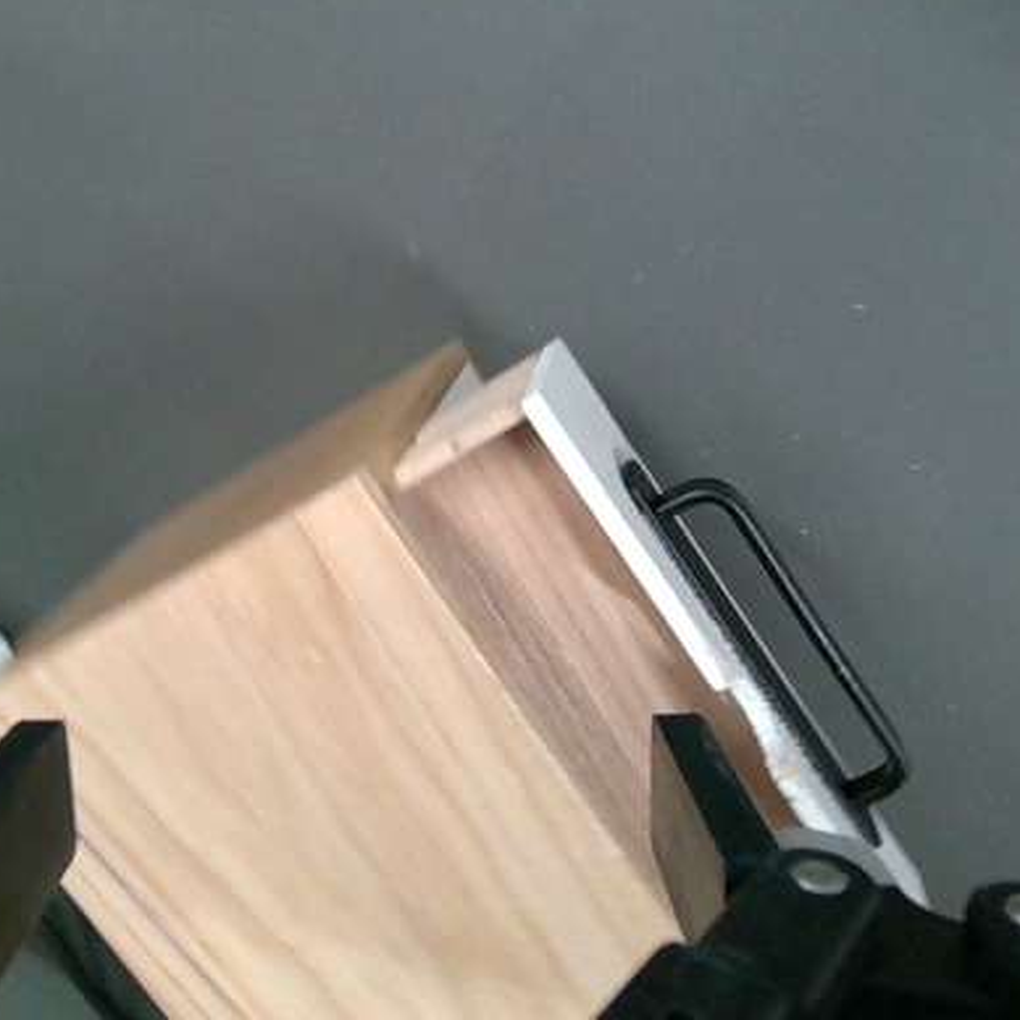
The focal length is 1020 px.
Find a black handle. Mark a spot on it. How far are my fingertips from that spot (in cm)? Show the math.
Where the fingertips would meet: pixel (364, 785), depth ≈ 16.4 cm
Black handle: pixel (663, 506), depth ≈ 41.3 cm
Ahead = object depth − fingertip depth = 41.3 − 16.4 = 24.9 cm
Right of the fingertips ≈ 10.5 cm
Down from the fingertips ≈ -1.9 cm
Distance = √(ahead² + right² + down²) = √(24.9² + 10.5² + (-1.9)²) = 27.1 cm
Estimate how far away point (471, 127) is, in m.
0.544
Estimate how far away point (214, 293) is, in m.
0.607
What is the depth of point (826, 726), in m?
0.603
